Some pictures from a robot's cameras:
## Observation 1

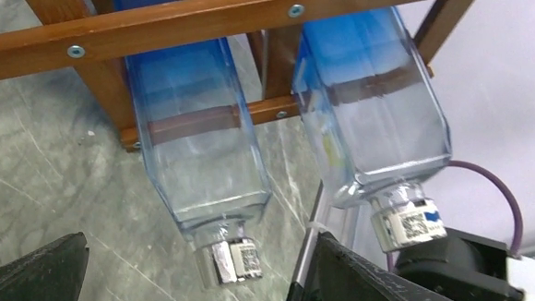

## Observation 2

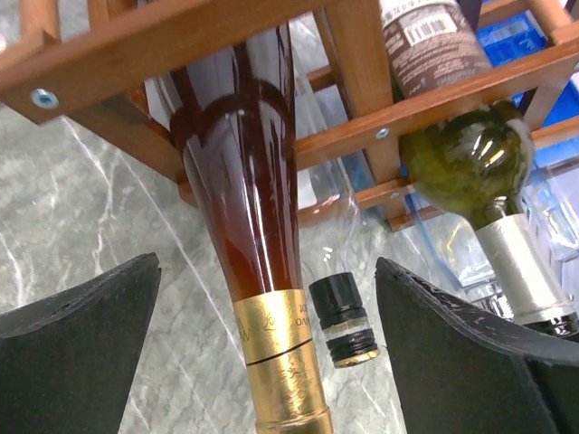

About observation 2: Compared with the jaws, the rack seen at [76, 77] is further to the left in the image.
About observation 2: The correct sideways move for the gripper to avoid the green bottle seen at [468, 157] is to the left.
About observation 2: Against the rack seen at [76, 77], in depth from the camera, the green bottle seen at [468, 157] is farther.
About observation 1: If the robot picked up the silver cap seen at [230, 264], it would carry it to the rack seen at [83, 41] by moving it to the left in the frame.
